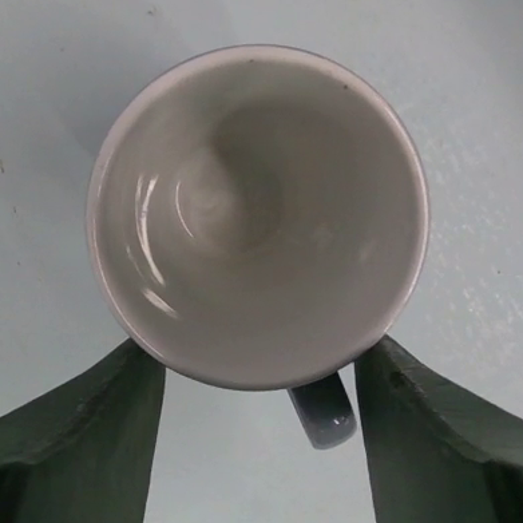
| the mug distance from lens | 14.2 cm. |
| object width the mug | 6.4 cm. |
